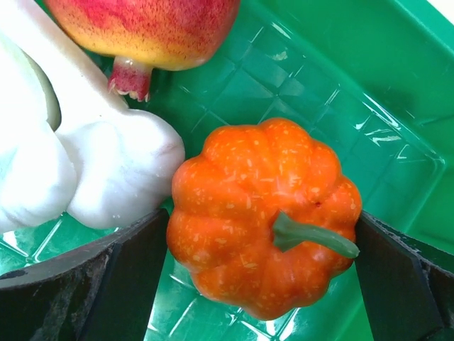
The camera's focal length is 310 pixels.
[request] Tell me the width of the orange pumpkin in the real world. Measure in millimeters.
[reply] around 69 millimeters
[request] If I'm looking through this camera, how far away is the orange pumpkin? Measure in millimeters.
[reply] around 109 millimeters
